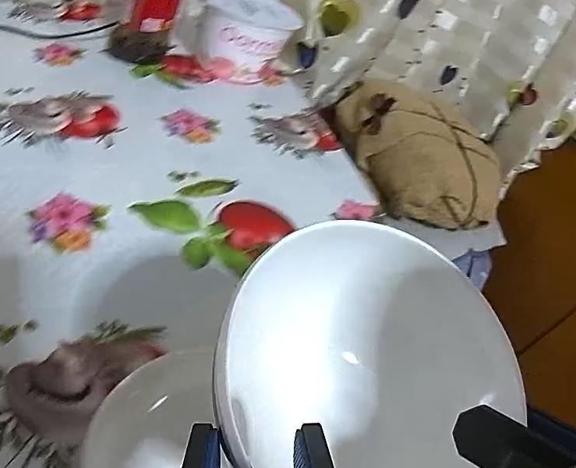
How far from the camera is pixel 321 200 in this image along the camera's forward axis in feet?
1.40

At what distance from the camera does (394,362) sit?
7.00 inches

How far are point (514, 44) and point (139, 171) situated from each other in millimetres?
763

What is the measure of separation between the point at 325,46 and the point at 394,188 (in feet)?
0.79

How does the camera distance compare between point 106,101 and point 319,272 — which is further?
point 106,101

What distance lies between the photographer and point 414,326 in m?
0.18

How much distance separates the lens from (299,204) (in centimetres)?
40.8

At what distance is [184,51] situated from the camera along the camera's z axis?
0.54m

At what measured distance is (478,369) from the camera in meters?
0.17

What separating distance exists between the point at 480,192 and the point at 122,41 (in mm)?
541

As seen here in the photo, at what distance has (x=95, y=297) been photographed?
26.8 cm

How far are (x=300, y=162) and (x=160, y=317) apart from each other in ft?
0.76

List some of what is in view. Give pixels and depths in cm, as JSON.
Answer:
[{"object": "white tub", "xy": [248, 35], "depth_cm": 47.5}, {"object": "white bowl", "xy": [365, 362], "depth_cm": 17.8}, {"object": "red-lidded jar", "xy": [158, 1], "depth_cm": 42.7}]

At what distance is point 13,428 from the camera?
195 millimetres

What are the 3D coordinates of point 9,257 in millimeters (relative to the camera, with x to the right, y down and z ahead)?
(-170, 9, 260)

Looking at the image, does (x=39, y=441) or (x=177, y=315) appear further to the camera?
(x=177, y=315)

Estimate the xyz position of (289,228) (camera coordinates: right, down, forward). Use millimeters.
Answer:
(1, -4, 380)

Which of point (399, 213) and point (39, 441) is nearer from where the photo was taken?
point (39, 441)
